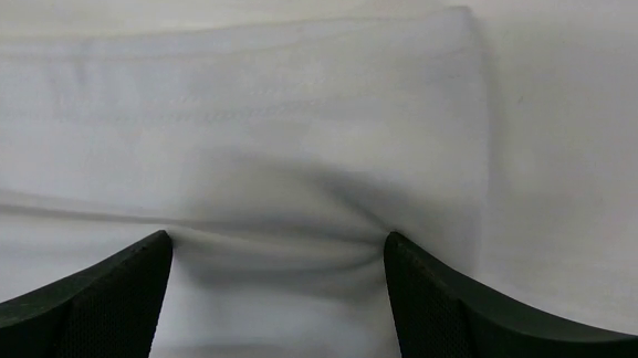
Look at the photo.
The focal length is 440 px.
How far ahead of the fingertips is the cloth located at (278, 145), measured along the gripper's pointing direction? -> 2.6 centimetres.
